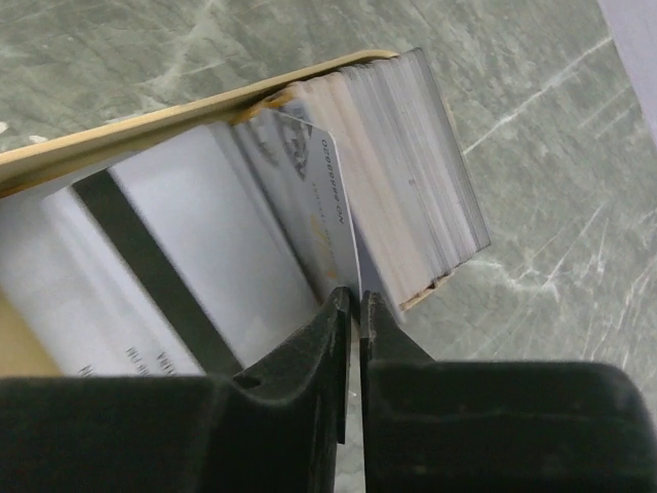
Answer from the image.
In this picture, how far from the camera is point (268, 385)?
It's roughly 41 mm from the lens.
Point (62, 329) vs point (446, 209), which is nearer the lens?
Point (62, 329) sits closer.
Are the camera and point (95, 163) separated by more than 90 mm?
yes
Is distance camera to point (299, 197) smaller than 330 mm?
yes
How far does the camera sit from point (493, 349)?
About 279 mm from the camera.
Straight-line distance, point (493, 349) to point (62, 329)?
Around 236 mm, point to point.
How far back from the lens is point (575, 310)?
It's about 325 mm away.
